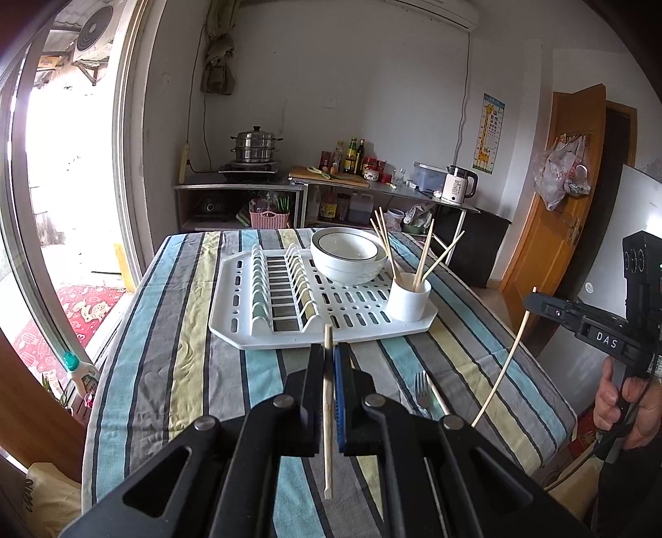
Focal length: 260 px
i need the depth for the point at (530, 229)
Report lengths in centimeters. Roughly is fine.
164
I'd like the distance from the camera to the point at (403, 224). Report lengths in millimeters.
1753
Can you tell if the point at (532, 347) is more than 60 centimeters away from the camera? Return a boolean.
true
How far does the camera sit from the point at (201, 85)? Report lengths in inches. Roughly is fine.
42
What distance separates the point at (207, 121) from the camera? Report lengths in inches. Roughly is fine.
53
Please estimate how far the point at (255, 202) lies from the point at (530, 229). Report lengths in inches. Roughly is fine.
86
